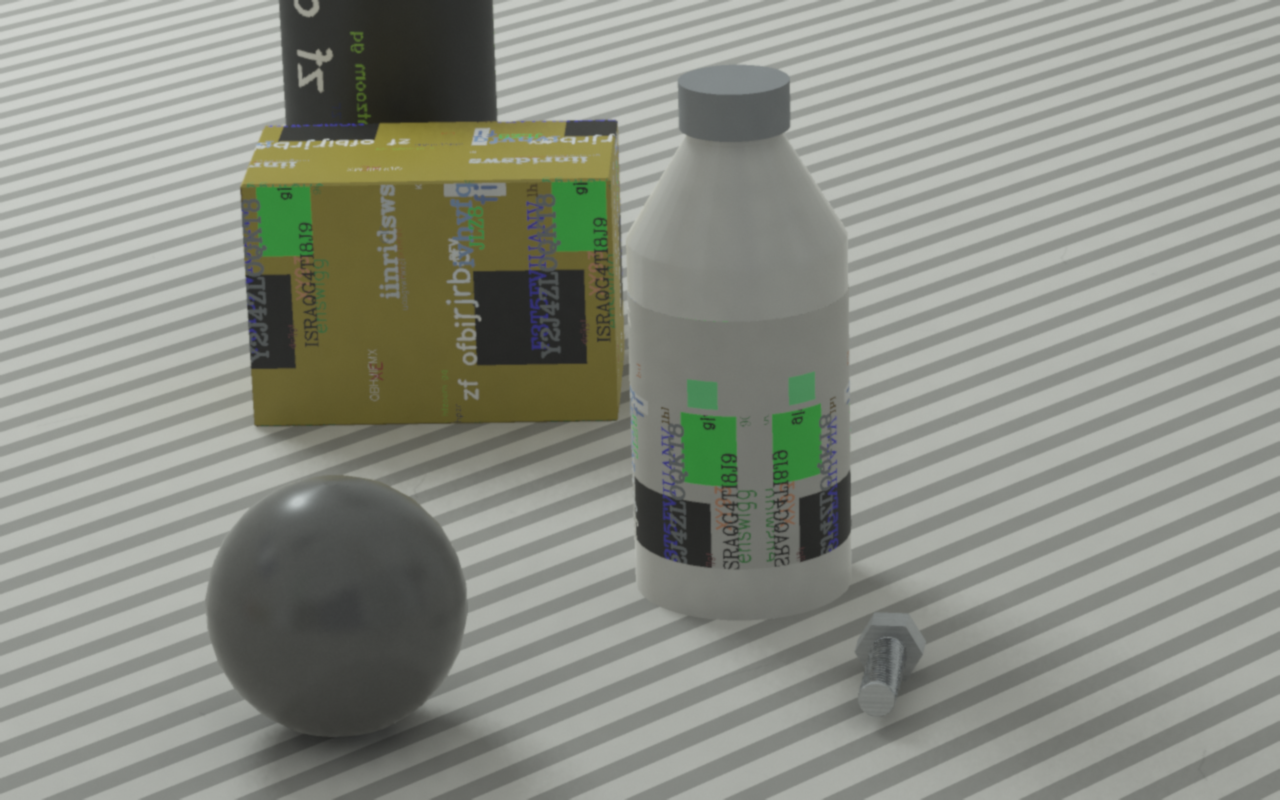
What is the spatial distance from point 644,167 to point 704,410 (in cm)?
43.5

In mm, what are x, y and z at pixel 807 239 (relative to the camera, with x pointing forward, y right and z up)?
(1146, 44, 43)

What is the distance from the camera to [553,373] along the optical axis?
1318 mm

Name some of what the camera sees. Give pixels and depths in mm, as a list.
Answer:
- box (434,273): 1308 mm
- ball (336,606): 1068 mm

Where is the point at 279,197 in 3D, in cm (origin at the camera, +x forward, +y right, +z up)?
(130.2, -10.9, 6.1)

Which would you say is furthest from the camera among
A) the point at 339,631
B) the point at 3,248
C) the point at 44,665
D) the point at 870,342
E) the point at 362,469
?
the point at 3,248

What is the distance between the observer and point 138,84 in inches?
67.14

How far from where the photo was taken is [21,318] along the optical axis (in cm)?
143.3

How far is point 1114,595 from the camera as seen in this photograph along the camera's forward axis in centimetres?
118.2

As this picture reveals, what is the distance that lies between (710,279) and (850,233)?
0.362m

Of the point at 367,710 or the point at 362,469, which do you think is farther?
the point at 362,469

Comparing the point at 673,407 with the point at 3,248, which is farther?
the point at 3,248

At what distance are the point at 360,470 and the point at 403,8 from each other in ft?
0.545

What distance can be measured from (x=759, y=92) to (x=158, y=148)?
0.525 m

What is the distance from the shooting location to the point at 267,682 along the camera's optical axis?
1.078 m

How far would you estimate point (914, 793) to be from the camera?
1.065m

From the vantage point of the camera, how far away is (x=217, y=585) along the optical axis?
108.6cm

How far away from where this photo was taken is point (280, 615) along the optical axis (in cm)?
107.0
